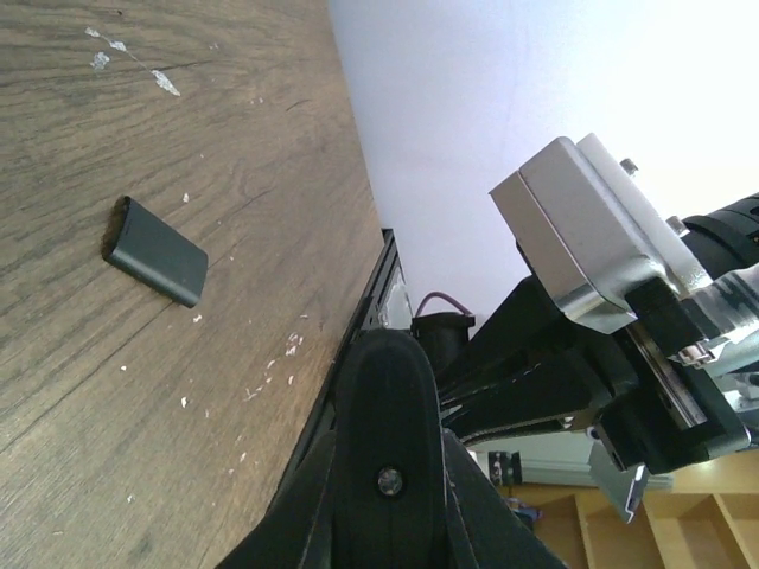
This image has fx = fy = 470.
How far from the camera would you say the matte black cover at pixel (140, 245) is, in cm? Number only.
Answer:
24.5
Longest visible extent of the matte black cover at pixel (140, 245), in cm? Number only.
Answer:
6.2
